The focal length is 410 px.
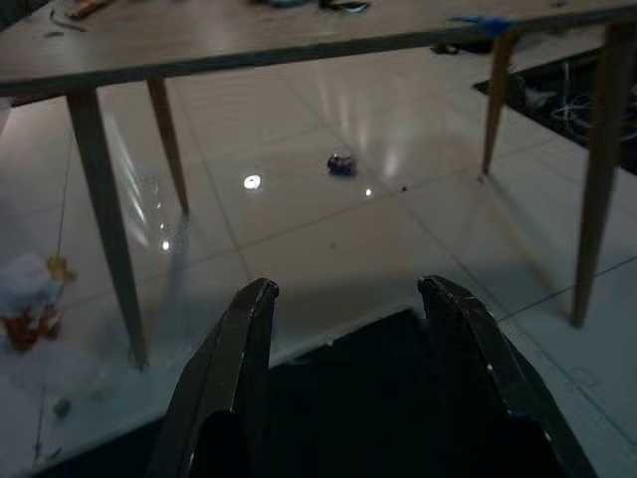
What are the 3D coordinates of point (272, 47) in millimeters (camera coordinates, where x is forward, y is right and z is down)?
(486, -59, -228)

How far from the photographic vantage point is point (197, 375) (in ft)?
0.239

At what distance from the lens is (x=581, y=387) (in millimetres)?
841

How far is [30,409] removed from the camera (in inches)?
35.73

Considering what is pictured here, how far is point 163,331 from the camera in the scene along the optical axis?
101.5cm

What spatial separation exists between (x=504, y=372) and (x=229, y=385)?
47 mm

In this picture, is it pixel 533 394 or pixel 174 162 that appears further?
pixel 174 162

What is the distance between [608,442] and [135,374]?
98.6 centimetres

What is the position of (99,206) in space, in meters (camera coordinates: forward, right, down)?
(0.712, -0.390, -0.056)

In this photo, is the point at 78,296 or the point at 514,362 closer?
the point at 514,362

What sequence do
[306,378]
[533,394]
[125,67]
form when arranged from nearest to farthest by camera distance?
[533,394]
[125,67]
[306,378]

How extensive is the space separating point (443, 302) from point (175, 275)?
1139mm

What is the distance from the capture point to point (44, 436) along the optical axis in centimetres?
86.1

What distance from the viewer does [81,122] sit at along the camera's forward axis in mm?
628

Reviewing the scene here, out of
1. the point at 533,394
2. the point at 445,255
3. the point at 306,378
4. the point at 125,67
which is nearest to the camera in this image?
the point at 533,394

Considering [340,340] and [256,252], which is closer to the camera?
[340,340]

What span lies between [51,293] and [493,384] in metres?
1.296

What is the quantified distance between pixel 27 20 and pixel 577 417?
1.249 metres

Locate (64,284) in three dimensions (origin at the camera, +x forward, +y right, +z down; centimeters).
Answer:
(115.4, -73.2, 13.0)

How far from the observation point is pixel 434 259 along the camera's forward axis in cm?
111.3

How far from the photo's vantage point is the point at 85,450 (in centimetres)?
83.2

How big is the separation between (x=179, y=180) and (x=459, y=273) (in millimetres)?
842

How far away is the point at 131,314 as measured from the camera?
836mm
